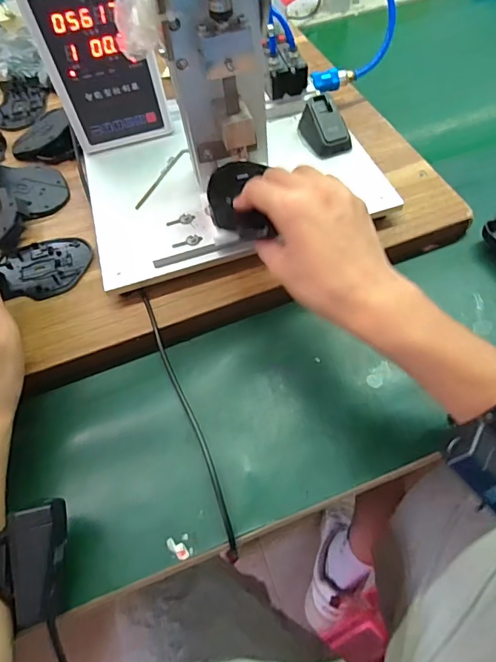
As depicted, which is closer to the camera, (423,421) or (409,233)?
(423,421)

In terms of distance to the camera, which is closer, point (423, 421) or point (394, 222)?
point (423, 421)

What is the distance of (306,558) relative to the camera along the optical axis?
1010mm

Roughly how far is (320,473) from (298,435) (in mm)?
34

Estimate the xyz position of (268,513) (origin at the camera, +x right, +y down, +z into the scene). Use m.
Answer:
(0.016, 0.137, 0.366)

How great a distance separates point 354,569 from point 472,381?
0.674m

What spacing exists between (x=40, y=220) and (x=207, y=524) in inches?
14.22

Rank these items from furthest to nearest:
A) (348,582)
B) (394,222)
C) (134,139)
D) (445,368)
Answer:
1. (348,582)
2. (134,139)
3. (394,222)
4. (445,368)

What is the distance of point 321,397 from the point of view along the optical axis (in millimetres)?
409

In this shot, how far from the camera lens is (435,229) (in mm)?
452

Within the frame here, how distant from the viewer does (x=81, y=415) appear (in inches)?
16.59

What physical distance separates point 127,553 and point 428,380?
0.252m

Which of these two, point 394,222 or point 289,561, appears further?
point 289,561

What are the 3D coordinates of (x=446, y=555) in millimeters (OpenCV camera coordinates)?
(210, 232, 505)

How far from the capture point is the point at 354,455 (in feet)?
1.257

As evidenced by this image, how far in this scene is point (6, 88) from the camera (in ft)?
2.094

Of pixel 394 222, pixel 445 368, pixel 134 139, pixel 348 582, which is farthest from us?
pixel 348 582

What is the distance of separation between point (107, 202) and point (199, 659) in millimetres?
445

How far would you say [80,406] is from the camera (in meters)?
0.424

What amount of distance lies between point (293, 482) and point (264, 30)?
35.1cm

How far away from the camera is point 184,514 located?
37.1 centimetres

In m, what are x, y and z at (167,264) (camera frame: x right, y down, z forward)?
(-0.075, -0.064, 0.423)

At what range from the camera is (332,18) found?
2.452ft
